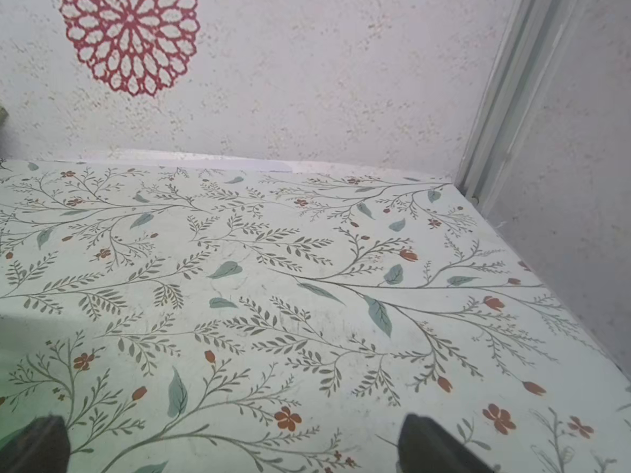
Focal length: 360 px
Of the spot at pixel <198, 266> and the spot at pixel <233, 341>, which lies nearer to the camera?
the spot at pixel <233, 341>
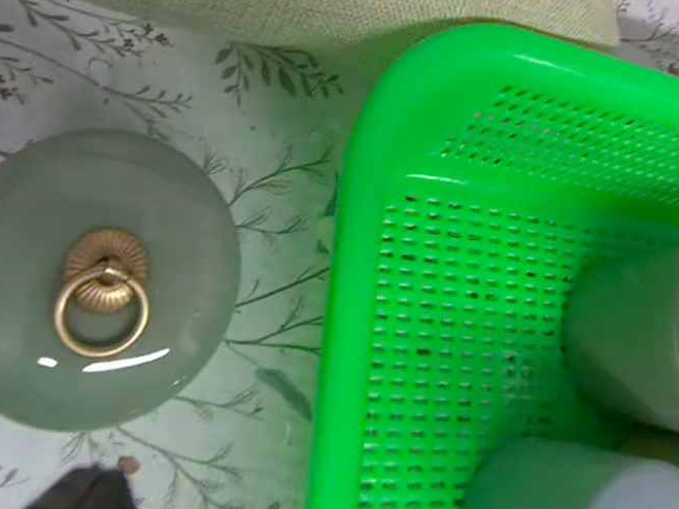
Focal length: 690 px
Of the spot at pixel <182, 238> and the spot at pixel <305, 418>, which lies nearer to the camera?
the spot at pixel <182, 238>
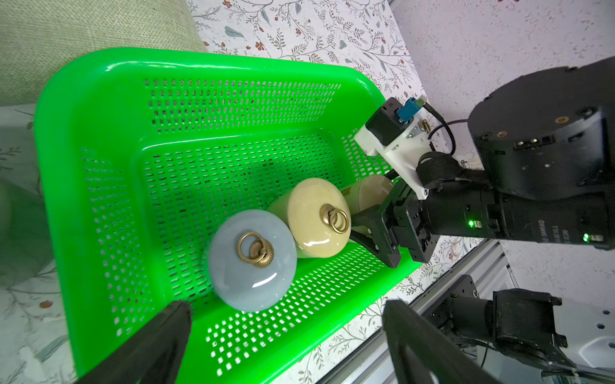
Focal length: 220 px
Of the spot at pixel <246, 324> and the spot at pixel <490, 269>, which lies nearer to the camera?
the spot at pixel <246, 324>
